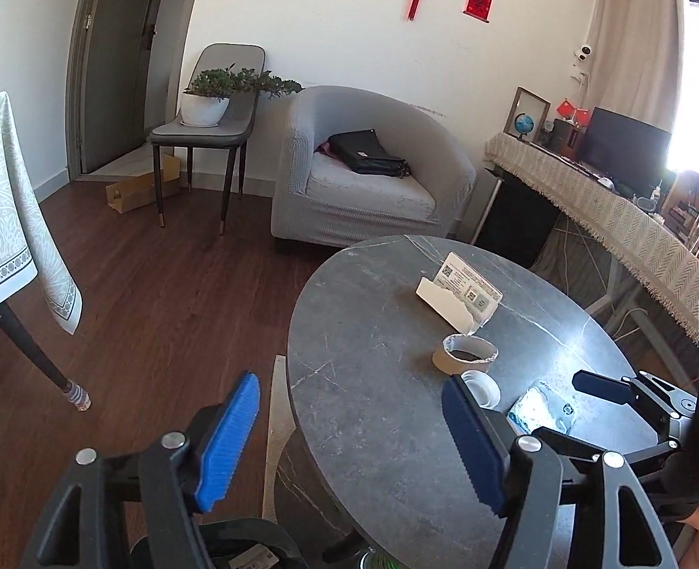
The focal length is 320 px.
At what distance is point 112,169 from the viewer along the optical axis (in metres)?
1.66

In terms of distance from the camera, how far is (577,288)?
54.17 inches

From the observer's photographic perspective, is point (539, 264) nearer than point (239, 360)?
No

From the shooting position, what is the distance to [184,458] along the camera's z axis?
0.07m

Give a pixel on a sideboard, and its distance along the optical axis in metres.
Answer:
(613,209), 0.792 metres

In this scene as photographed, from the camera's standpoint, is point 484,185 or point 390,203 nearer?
point 390,203

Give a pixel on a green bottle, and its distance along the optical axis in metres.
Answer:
(378,568), 0.307 metres

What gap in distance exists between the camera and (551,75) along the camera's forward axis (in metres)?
1.27

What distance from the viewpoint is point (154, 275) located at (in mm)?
1005

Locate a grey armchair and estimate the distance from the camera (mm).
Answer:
[367,178], 1158 mm

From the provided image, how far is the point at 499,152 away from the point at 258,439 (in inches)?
67.44

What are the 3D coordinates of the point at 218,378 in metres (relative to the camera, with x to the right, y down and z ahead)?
(-0.344, 0.243, 0.768)

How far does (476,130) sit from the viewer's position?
1.52m

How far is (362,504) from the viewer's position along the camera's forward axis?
15.9 cm

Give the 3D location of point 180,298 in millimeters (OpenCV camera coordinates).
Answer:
(-555, 42, 955)

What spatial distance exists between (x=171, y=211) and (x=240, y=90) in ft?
2.18

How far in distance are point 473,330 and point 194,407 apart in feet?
2.21

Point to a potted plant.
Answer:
[210,104]

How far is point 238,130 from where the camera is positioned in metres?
1.14

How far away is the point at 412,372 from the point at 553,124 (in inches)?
74.25
